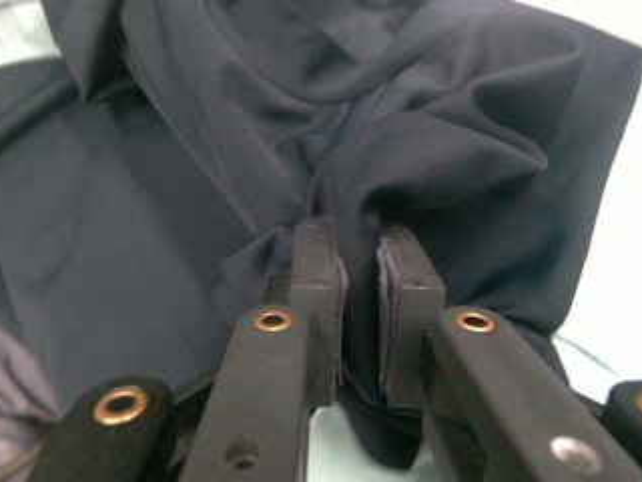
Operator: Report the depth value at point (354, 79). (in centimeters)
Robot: 11.1 centimeters
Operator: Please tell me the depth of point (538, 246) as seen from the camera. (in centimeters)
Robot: 9.5 centimeters
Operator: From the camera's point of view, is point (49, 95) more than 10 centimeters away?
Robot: yes
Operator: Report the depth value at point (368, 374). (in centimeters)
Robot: 8.7 centimeters
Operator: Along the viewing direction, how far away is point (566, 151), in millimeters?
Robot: 94 millimeters
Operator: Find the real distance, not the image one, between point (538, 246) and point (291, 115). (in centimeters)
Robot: 6.9 centimeters
